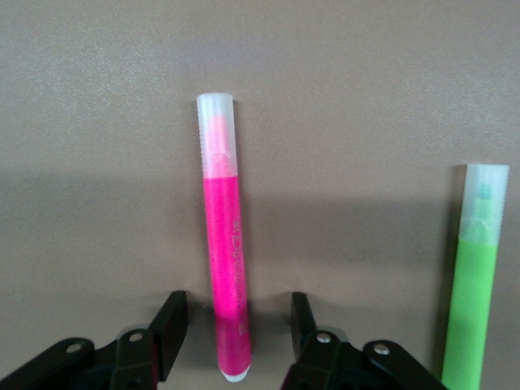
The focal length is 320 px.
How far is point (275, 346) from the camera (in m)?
0.15
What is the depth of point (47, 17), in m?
0.14
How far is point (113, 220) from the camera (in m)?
0.15
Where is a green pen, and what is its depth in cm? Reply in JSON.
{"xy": [486, 180], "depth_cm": 13.5}
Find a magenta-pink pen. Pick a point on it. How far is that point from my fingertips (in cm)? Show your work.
Where the fingertips would meet: at (241, 310), depth ≈ 16.4 cm
Magenta-pink pen: at (214, 106), depth ≈ 13.2 cm
Forward = object depth - fingertip depth = 13.2 - 16.4 = -3.2 cm
Right of the fingertips ≈ -0.9 cm
Down from the fingertips ≈ -9.8 cm
Distance = √(forward² + right² + down²) = √((-3.2)² + (-0.9)² + (-9.8)²) = 10.3 cm
